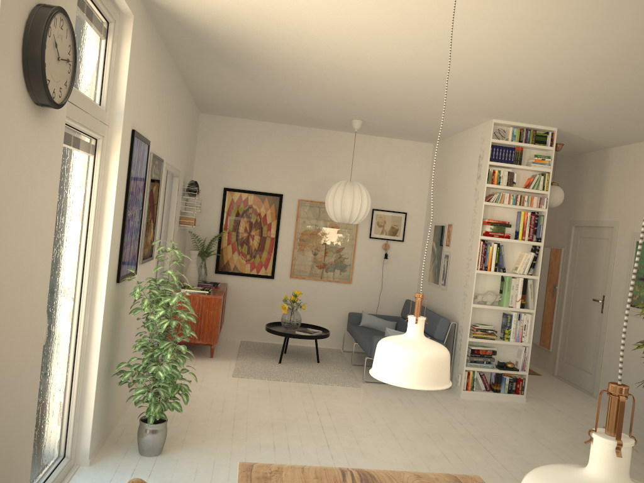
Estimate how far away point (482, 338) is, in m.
5.899
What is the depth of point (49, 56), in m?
2.044
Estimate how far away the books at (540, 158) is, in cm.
591.3
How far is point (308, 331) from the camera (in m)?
6.462
